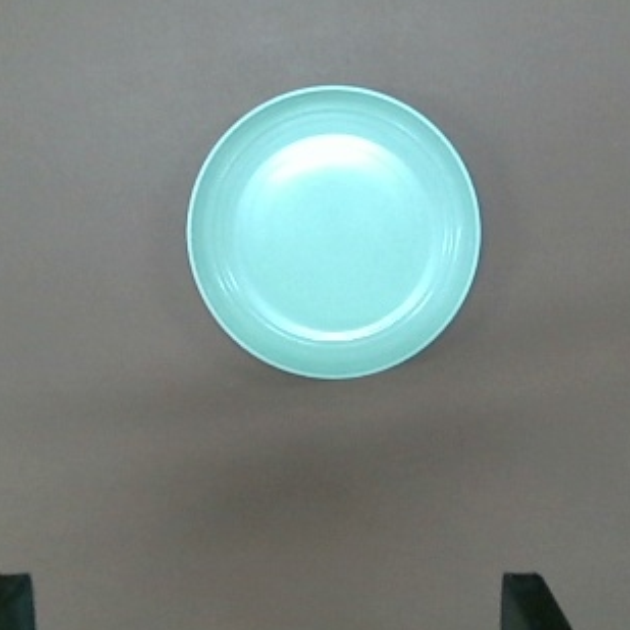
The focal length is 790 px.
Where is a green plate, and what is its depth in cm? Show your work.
Location: (335, 221)
Edge pixels: (231, 129), (437, 335)
Apparent size = sqrt((437 - 231)^2 + (335 - 129)^2) = 291 px
Real size ≈ 19.9 cm
Depth = focal length * real size / apparent size = 790 * 19.9 / 291 = 54.0 cm
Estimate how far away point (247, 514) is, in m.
0.585
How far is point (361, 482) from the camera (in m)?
0.583
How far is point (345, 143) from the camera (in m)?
0.544
